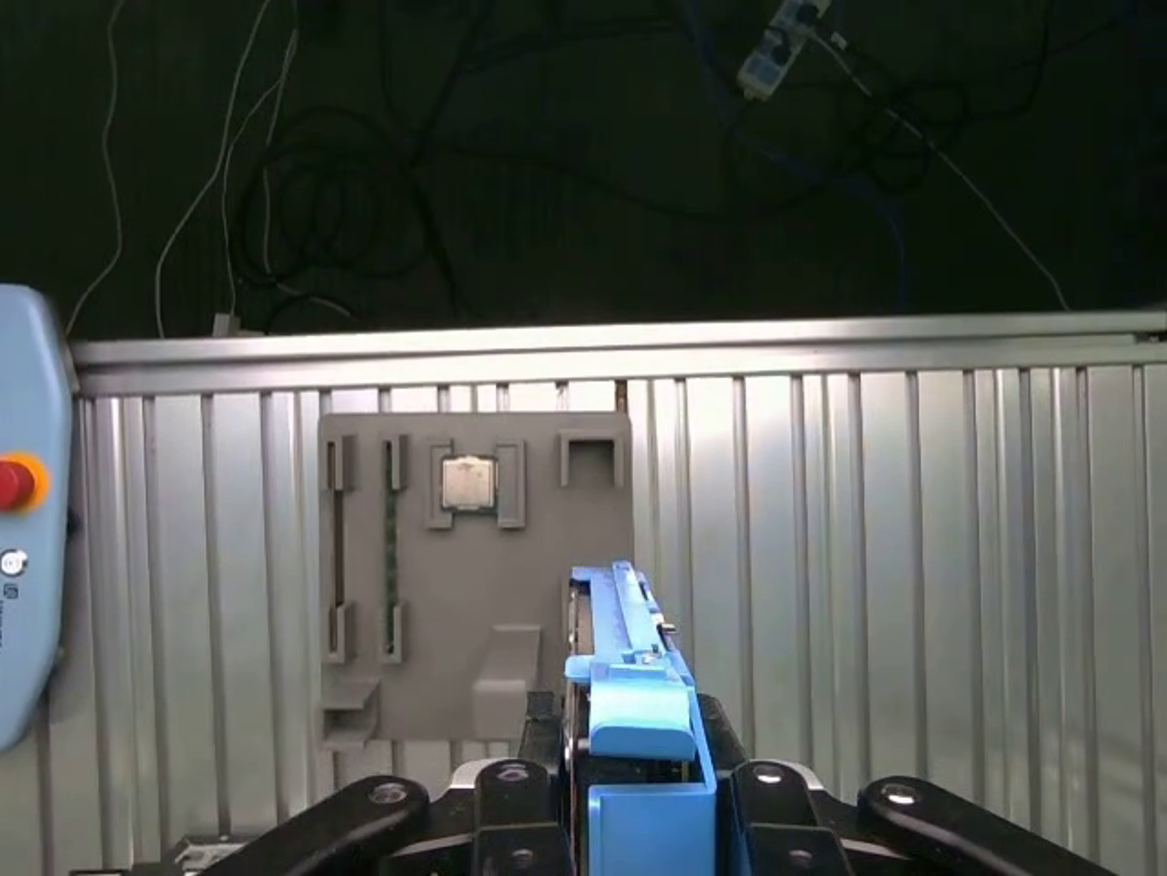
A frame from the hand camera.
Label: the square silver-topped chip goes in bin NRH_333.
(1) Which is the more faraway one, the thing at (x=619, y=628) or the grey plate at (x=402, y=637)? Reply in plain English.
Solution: The grey plate is deeper.
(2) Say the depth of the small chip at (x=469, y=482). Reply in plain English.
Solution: Depth: 18.3 inches.
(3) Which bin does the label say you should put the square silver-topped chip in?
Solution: The chip should go in bin NRH_333.
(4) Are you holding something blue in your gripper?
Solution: Yes, there is a blue object between your gripper's jaws.
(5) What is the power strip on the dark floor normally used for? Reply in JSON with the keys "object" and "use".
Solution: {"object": "power strip", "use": "supplying mains power to several plugged-in devices"}
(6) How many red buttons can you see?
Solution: One red button
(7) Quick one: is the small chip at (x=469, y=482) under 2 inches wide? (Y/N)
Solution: Y
